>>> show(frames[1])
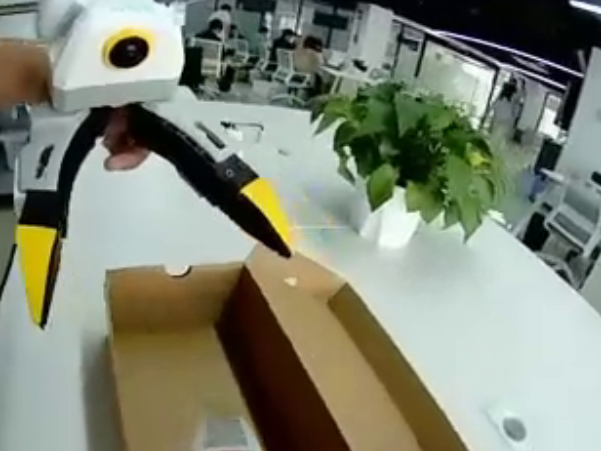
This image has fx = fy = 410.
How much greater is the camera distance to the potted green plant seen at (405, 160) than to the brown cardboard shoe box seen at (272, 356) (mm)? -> ~294mm
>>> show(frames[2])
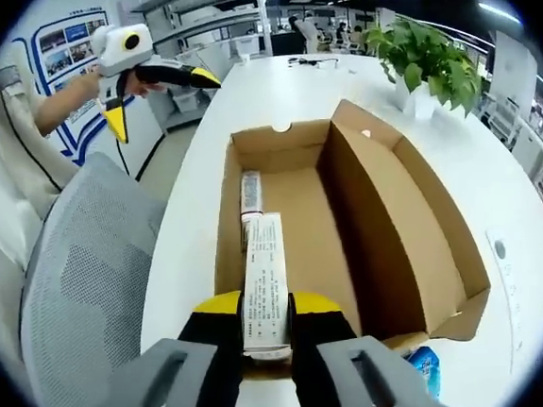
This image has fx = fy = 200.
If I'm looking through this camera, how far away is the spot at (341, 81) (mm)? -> ~663mm
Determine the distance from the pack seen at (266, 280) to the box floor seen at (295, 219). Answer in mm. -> ~157mm
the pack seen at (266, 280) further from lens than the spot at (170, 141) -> Nope
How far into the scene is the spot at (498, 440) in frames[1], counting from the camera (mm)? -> ~409mm
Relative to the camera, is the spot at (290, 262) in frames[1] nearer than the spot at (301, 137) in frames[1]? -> Yep
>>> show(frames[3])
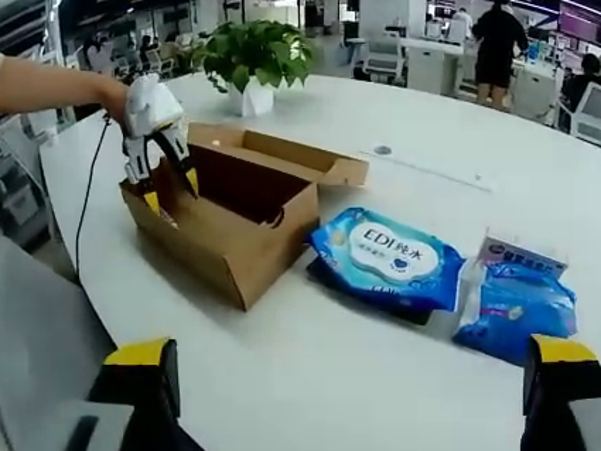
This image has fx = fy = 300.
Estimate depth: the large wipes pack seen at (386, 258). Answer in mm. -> ~324mm
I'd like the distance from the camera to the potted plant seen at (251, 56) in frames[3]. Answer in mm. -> ~698mm
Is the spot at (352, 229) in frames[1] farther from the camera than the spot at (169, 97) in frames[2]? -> Nope
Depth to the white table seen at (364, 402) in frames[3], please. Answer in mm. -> ~237mm
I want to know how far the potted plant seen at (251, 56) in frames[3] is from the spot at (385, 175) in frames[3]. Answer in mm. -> ~493mm
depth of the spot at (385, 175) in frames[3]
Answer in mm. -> ~536mm
